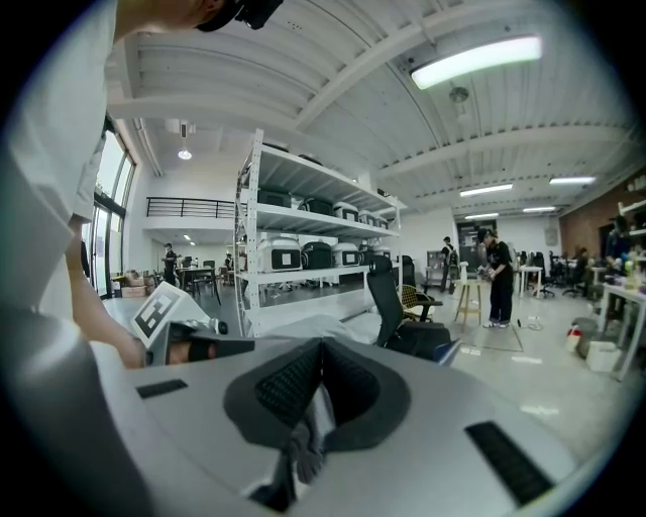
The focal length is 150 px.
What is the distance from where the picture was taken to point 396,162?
2.439 metres

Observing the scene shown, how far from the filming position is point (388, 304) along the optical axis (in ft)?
3.765

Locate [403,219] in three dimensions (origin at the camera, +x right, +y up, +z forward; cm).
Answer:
(279.0, 145.8, 496.4)

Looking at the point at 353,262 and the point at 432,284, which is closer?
the point at 353,262

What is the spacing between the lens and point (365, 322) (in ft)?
6.623

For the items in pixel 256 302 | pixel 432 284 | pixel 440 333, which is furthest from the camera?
pixel 432 284

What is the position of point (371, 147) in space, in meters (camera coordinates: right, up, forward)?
(0.775, 1.847, 2.105)

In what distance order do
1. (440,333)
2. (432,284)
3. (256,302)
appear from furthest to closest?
(432,284) > (440,333) > (256,302)

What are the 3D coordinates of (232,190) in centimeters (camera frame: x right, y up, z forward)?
(-371.5, 284.8, 530.9)

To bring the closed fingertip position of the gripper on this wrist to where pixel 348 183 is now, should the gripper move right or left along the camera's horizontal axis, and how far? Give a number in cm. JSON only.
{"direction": "right", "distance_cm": 24.1}

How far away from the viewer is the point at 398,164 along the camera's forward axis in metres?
2.430

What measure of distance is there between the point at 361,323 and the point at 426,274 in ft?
12.697

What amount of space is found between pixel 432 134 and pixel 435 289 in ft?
13.299

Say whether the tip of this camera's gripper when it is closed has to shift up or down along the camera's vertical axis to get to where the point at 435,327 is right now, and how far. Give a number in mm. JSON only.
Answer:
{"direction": "down", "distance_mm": 339}

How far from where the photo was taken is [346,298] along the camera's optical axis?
1741 mm

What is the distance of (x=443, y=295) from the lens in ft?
11.063

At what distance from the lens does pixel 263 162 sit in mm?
986

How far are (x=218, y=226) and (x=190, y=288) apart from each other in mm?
3024

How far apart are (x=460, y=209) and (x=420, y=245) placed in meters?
1.837

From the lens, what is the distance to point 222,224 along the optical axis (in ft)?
18.128

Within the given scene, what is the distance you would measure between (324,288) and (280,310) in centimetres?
314.6

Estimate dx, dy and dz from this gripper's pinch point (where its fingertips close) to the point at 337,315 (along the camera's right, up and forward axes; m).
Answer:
(0.116, -0.406, 1.123)

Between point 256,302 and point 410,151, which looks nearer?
point 256,302

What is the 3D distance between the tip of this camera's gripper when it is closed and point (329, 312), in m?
1.260

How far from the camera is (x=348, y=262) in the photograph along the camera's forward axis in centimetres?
150.3

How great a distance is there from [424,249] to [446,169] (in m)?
2.846

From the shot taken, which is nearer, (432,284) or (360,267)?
(360,267)
